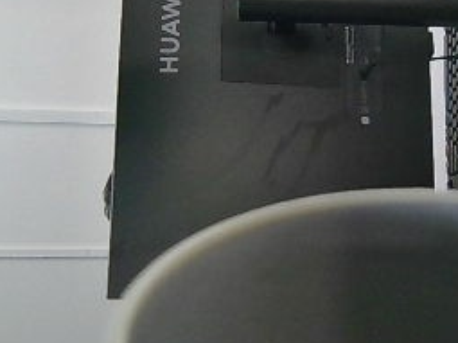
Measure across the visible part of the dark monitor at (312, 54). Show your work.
Real span ≈ 31.1 cm
Edges: (121, 45), (426, 60)
Span in the image = sqrt((426 - 121)^2 + (60 - 45)^2) = 305 px
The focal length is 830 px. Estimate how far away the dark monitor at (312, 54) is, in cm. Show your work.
Depth = focal length * real span / span in the image = 830 * 31.1 / 305 = 84.6 cm
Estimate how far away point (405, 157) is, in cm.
84.7
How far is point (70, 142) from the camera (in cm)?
256.8
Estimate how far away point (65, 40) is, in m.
2.522
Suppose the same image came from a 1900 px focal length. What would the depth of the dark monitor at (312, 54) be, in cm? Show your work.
Depth = focal length * real span / span in the image = 1900 * 31.1 / 305 = 193.7 cm
